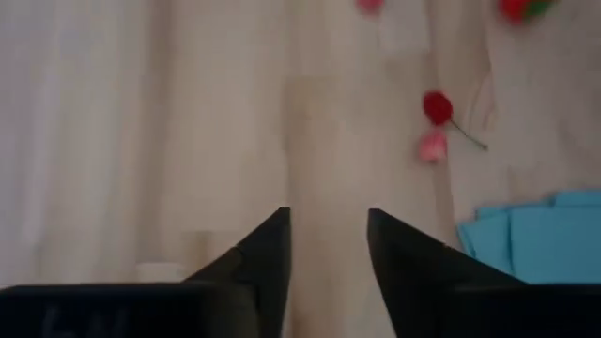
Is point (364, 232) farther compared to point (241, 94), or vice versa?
point (241, 94)

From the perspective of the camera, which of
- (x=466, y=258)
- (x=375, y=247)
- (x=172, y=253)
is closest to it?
(x=466, y=258)

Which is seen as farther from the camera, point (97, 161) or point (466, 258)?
point (97, 161)

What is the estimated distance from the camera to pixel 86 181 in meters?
0.28

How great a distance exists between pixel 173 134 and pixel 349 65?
176 millimetres

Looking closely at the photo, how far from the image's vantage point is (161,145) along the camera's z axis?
281 millimetres

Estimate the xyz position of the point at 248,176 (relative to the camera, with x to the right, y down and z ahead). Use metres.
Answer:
(-0.048, 0.004, 0.269)

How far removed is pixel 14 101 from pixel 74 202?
13.0cm

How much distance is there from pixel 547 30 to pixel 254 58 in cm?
26.8

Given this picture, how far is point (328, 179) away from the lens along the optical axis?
0.26 meters

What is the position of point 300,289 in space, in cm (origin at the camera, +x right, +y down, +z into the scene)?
(-0.1, 9.6, 24.8)

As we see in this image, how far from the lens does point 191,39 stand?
299 millimetres

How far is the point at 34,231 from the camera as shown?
27.6 cm

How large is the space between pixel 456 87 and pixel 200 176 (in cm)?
24.2

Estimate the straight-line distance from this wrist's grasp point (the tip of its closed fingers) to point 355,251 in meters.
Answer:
0.15

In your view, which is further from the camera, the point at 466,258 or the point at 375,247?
the point at 375,247

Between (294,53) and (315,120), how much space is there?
7.0 cm

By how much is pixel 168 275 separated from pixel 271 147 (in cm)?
14.1

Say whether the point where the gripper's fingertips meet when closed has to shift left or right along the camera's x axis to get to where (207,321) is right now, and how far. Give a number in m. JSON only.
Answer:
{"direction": "left", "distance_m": 0.021}

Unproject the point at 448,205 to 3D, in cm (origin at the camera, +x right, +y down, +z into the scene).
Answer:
(12.1, 2.8, 25.1)

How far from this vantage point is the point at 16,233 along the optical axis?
0.909 ft

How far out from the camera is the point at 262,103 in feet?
0.92

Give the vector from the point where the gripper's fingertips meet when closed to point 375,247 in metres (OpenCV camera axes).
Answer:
(0.013, 0.005, -0.013)

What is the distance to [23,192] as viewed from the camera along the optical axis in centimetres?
28.4

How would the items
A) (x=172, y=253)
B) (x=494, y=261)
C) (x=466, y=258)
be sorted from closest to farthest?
(x=466, y=258) < (x=494, y=261) < (x=172, y=253)

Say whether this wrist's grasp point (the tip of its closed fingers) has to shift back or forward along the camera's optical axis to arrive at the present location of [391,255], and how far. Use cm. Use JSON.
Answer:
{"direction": "back", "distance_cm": 2.6}

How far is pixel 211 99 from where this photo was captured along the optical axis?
28.5cm
